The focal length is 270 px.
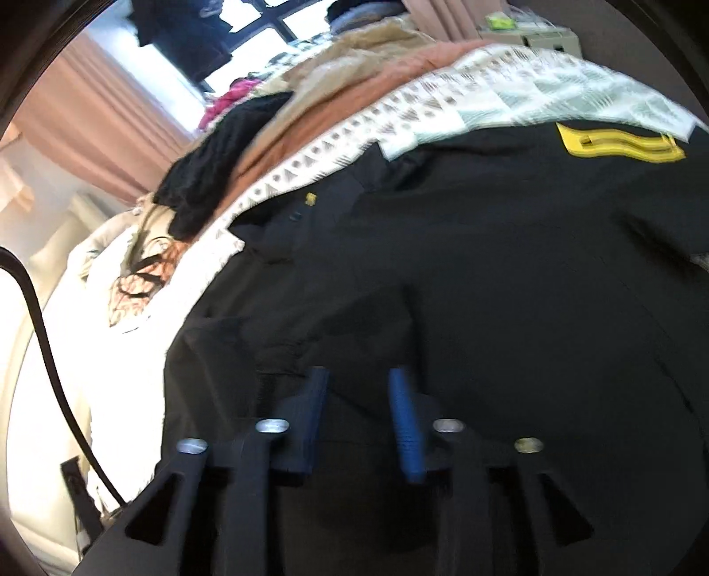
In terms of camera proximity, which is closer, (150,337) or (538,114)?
(538,114)

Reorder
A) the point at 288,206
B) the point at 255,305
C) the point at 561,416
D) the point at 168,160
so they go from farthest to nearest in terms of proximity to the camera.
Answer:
the point at 168,160, the point at 288,206, the point at 255,305, the point at 561,416

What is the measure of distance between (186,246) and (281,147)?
0.355 metres

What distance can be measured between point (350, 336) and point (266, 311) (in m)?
0.113

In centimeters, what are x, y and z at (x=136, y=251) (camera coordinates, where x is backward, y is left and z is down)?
(-75.8, 83.4, -20.3)

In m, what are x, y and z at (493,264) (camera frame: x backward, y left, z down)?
(-0.161, -0.089, -0.026)

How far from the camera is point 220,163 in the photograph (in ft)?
1.832

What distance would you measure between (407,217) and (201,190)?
573mm

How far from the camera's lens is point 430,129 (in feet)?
1.039

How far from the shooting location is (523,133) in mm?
213

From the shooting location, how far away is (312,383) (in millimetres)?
101

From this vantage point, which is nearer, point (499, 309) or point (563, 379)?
point (563, 379)

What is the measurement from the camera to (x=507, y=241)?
16.3cm

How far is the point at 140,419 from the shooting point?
358mm

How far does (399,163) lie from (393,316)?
0.594 feet

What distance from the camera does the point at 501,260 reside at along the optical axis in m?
0.159

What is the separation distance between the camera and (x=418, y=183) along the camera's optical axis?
0.815ft

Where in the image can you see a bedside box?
[545,37]
